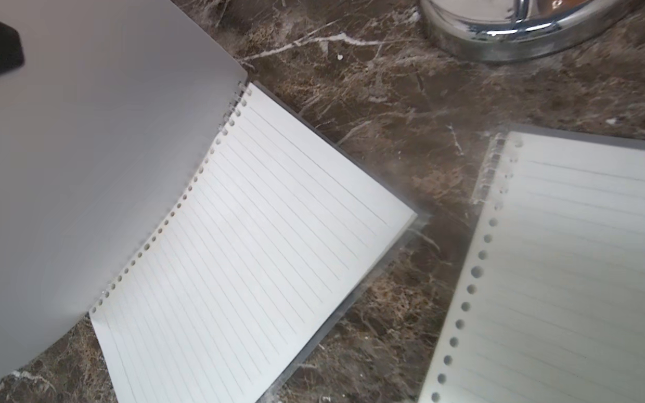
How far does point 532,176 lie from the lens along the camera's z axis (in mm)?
215

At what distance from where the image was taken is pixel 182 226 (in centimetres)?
30.5

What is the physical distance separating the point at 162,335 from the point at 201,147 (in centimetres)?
15.6

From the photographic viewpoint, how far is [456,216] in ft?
0.732

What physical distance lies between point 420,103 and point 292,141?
102mm

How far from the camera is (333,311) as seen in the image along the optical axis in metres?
0.226

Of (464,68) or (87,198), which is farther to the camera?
(464,68)

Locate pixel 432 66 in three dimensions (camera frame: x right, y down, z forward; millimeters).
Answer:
(79, -92, 275)

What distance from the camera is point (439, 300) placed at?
0.207 meters

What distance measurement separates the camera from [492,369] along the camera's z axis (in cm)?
18.2

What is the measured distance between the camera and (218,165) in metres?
0.317

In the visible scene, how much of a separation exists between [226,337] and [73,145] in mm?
157

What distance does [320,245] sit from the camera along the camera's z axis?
0.816ft

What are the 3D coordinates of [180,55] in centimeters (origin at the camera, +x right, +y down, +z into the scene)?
(-10.2, -9.6, 24.7)

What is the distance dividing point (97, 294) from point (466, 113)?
0.335 meters

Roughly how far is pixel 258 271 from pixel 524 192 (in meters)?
0.178

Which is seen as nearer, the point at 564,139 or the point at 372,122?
the point at 564,139

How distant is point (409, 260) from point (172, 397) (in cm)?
19.7

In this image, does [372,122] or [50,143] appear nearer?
[50,143]

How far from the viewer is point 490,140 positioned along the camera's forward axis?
23.5 centimetres

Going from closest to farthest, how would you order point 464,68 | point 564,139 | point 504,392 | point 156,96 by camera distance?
point 504,392 → point 564,139 → point 156,96 → point 464,68

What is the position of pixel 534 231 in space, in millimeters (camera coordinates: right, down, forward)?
(115, 16, 203)

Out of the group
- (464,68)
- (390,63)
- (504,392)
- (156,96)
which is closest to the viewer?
(504,392)
